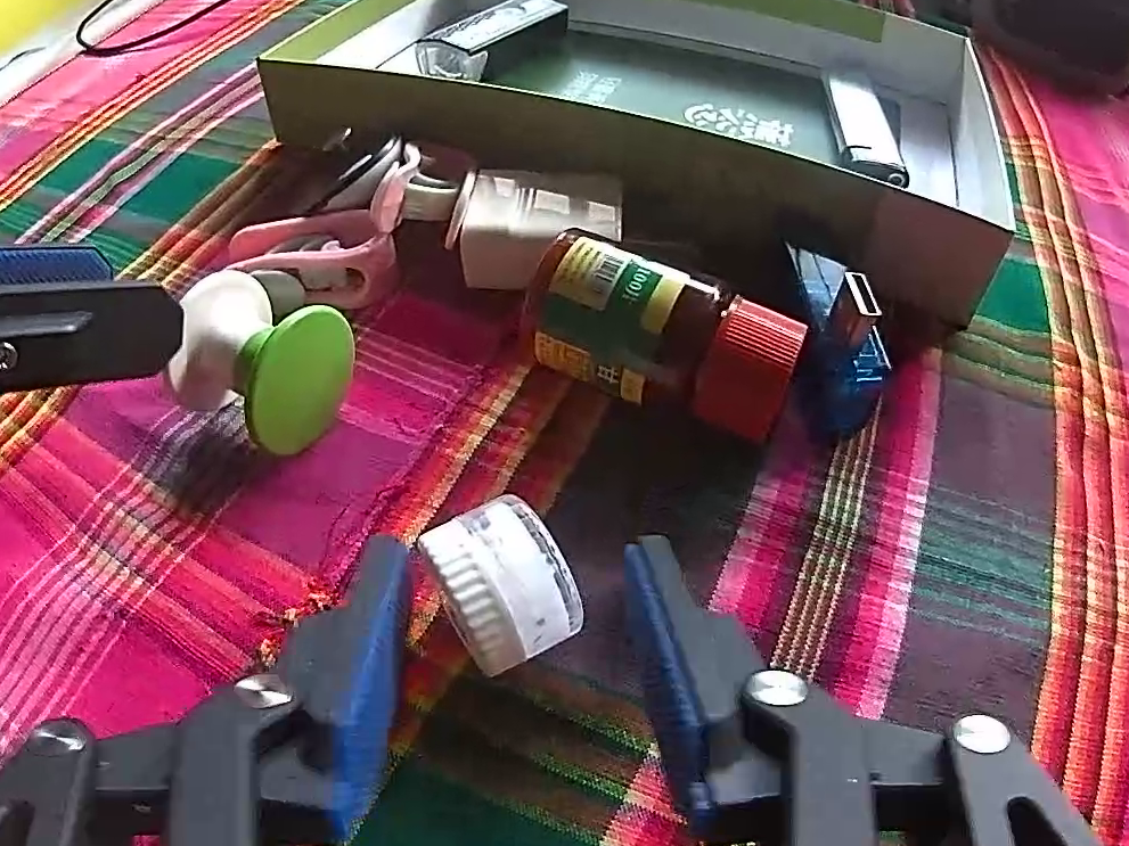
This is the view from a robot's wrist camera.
In this photo, would you say the red cap @ (739, 389) is down or up from the green box @ (727, 163)?
Answer: down
Left or right: which way does the green box @ (727, 163) travel to reach the plaid cloth @ (131, 569) in this shot?
Answer: left
quick one: in the image, would the green box @ (727, 163) go down or up to get to the jar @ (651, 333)?
Answer: down
Against the plaid cloth @ (131, 569), is the red cap @ (739, 389) positioned right or left in this shot?
Answer: right
Hey, can you tell me if the jar is narrower than 1 centimeter?
Answer: nope
Answer up or down. In the frame, which way is the plaid cloth @ (131, 569) from the jar?
Answer: down
which way does the jar need to move to get to the plaid cloth @ (131, 569)? left or right?
Answer: left
